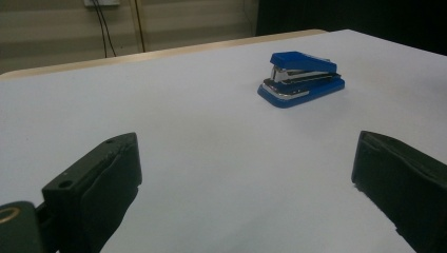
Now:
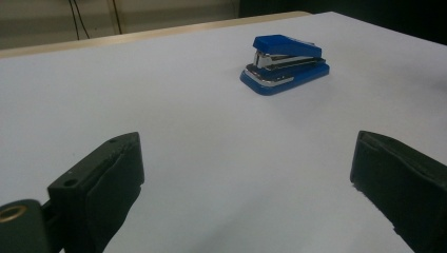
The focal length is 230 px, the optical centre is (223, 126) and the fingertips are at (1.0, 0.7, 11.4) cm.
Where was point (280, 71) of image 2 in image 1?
[296, 85]
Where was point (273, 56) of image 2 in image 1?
[289, 71]
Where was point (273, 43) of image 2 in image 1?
[290, 59]
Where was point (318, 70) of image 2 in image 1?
[334, 84]
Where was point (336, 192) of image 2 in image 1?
[347, 199]
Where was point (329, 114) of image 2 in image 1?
[344, 126]
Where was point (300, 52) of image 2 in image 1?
[316, 67]
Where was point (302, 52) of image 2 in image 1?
[317, 67]
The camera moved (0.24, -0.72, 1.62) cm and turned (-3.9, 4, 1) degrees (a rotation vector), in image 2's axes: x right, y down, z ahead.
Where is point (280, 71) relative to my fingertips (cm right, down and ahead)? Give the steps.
Same point in image 1: (296, 85)
Lens distortion: small
Without the rotation = (296, 85) rotated by (3.9, -4, -1) degrees = (279, 68)
Disparity in y = 68 - 71 = -3 px, too small to triangulate
Estimated depth ~ 29.5 cm
Right of the camera ~ 7.4 cm
Down from the camera ~ -7.2 cm
From the fingertips = (right, down, depth) - fingertips = (7.4, -7.2, 29.5) - (1.0, 0.7, 11.4) = (6.4, -7.9, 18.1) cm
Is that point where the fingertips would close? no
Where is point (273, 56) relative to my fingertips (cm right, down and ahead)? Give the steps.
Same point in image 1: (289, 71)
Lens distortion: small
Without the rotation = (289, 71) rotated by (3.9, -4, -1) degrees = (272, 54)
Disparity in y = 54 - 56 = -2 px, too small to triangulate
Estimated depth ~ 28.7 cm
Right of the camera = (x - centre x) * depth / focal length = (273 - 223) * 28.7 / 230 = 6.2 cm
Down from the camera = (y - centre y) * depth / focal length = (56 - 126) * 28.7 / 230 = -8.7 cm
From the fingertips = (right, down, depth) - fingertips = (6.2, -8.7, 28.7) - (1.0, 0.7, 11.4) = (5.2, -9.4, 17.3) cm
Is that point where the fingertips would close? no
